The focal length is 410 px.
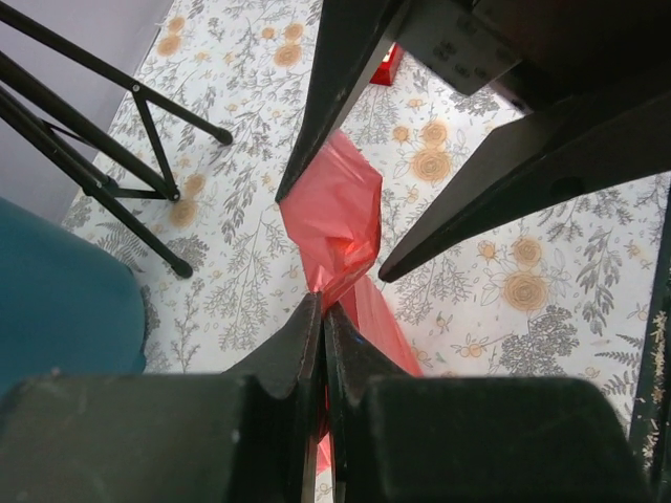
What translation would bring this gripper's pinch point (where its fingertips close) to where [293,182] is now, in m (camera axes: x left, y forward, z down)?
(0.011, 0.002, -0.045)

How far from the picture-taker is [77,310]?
1.204ft

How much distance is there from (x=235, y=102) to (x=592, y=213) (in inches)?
18.01

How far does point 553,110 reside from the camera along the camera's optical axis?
0.122 meters

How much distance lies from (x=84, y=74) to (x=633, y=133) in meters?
0.677

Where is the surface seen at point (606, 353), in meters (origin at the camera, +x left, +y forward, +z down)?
(-0.260, 0.378, 0.091)

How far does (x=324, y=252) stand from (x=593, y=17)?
0.344 ft

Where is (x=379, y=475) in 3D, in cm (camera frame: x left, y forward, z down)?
(-0.4, 3.0, 1.6)

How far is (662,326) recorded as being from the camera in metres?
0.378

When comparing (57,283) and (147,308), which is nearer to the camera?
(57,283)

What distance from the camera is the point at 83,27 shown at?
559mm

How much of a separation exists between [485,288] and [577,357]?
102 mm

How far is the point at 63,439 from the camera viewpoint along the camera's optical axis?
1.21 inches

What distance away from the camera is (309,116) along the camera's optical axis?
0.132 meters

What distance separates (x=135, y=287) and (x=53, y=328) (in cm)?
13.8

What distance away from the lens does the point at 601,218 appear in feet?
1.358

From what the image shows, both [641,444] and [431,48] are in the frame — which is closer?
[431,48]

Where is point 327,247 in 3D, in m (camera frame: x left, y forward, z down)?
(0.000, 0.158, -0.003)

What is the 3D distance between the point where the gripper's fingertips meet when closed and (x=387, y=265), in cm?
3.4

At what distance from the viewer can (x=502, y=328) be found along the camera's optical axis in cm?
40.4

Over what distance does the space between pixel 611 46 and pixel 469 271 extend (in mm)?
347

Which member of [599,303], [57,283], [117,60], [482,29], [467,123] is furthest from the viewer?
[117,60]

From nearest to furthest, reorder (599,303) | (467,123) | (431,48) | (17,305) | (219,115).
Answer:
(431,48), (17,305), (599,303), (467,123), (219,115)

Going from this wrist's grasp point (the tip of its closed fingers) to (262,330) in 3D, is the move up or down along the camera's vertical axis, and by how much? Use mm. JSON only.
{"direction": "down", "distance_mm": 66}

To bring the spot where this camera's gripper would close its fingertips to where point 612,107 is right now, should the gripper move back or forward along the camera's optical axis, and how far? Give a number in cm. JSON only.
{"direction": "back", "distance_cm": 5.6}

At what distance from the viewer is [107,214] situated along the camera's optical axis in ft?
1.828

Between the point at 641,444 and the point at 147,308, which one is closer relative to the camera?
the point at 641,444
